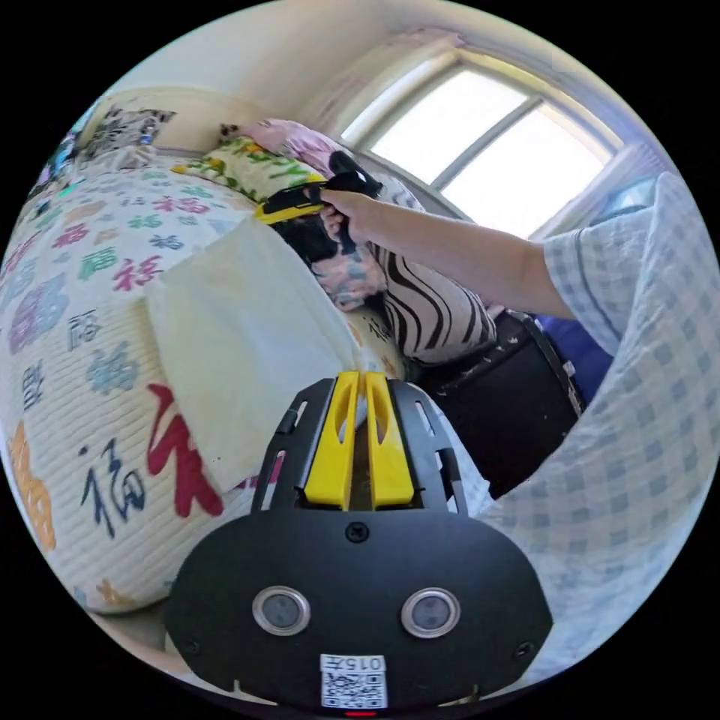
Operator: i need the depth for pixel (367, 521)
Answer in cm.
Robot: Estimated at 4.9 cm.
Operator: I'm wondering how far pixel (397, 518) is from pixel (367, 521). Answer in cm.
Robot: Close to 0.8 cm.
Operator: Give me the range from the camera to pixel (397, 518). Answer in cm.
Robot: Depth: 4.9 cm.
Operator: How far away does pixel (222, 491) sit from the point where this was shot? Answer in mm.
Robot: 216 mm from the camera.
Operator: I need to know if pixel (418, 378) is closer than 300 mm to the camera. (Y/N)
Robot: N
